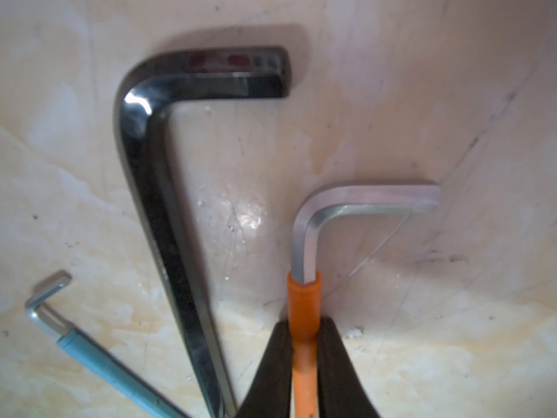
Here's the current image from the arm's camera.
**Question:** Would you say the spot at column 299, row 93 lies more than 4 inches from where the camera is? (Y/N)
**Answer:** N

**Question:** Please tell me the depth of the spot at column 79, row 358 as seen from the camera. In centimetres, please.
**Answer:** 11.7 centimetres.

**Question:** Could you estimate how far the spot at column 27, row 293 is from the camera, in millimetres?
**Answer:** Maybe 112 millimetres.

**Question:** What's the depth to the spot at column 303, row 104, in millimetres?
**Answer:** Around 62 millimetres.

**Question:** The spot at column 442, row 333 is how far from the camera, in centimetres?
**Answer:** Maybe 8.7 centimetres.

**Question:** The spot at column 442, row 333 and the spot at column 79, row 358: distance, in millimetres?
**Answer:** Roughly 160 millimetres.

